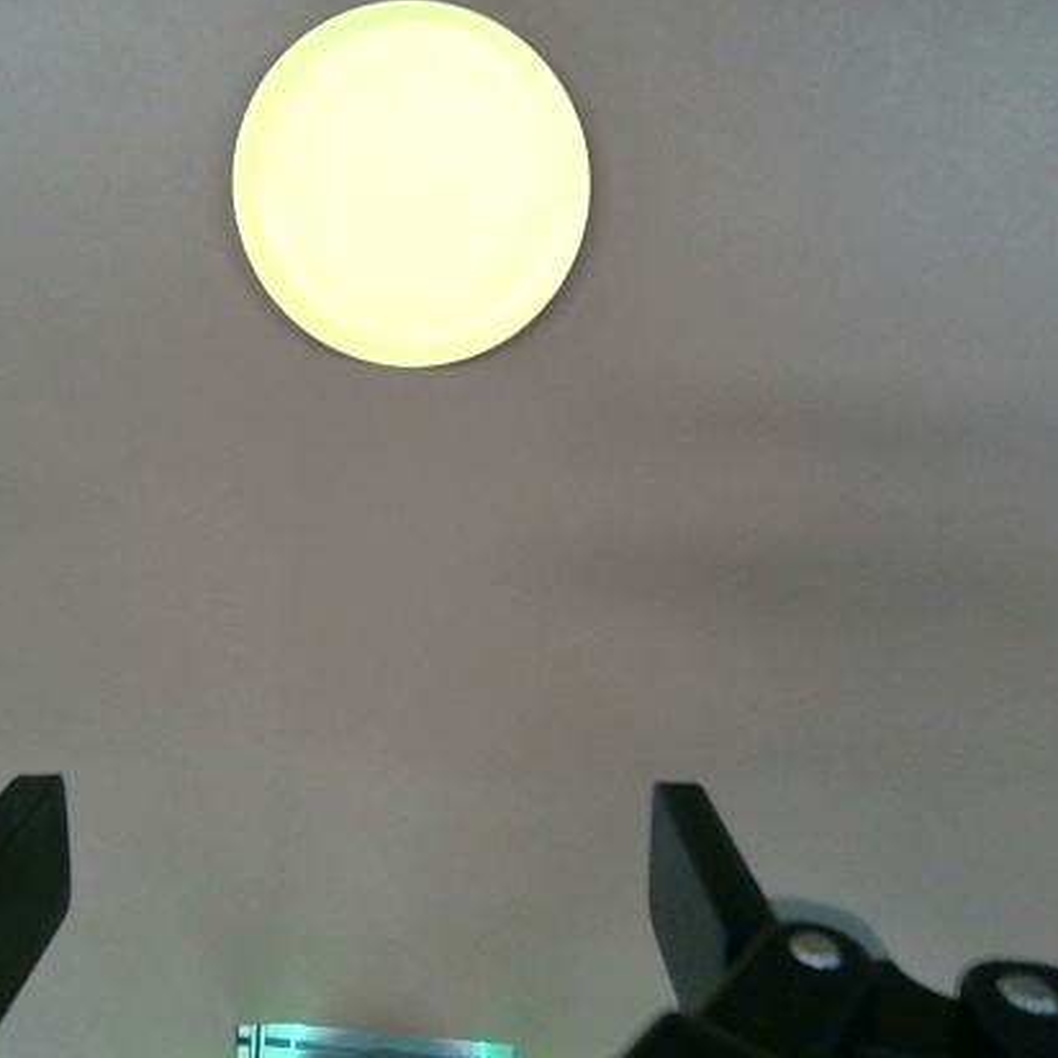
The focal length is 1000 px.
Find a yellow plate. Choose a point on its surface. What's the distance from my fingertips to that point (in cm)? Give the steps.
Where the fingertips would meet: pixel (369, 807), depth: about 16.4 cm
Yellow plate: pixel (409, 147), depth: about 51.8 cm
Forward = object depth - fingertip depth = 51.8 - 16.4 = 35.4 cm
Right of the fingertips: about -0.3 cm
Down from the fingertips: about -21.5 cm
Straight-line distance = sqrt(forward^2 + right^2 + down^2) = sqrt(35.4^2 + (-0.3)^2 + (-21.5)^2) = 41.4 cm
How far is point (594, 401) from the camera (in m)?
0.56
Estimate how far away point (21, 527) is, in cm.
58.3
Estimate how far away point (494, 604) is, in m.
0.59
